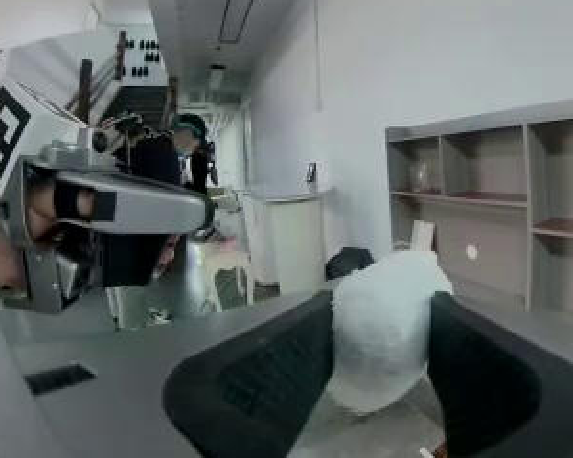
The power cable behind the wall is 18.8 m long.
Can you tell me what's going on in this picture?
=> A gripper with black fingers holds a soft-looking white object above a grey surface, with shelves, other equipment and a person in a cap in the room behind.
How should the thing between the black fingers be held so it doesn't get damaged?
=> Gently, with a light squeeze.
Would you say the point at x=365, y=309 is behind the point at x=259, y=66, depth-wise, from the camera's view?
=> No
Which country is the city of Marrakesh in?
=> Marrakesh is in Morocco.
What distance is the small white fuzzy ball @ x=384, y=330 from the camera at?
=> 0.100 m
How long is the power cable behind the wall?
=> 18.8 m
